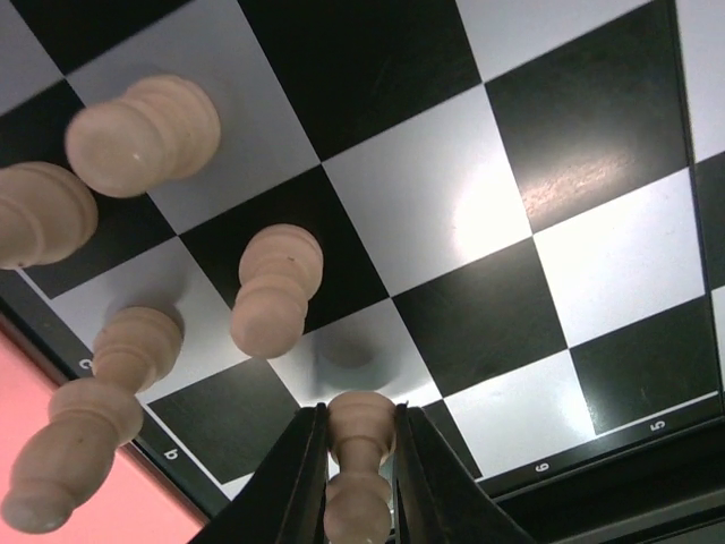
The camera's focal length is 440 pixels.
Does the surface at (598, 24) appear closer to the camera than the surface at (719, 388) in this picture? yes
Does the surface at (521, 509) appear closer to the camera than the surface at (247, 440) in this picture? no
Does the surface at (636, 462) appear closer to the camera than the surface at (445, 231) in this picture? no
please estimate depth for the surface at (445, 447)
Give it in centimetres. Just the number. 7.2
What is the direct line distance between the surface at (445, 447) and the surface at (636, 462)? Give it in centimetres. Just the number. 13.4
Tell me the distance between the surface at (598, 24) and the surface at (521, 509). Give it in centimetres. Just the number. 16.6
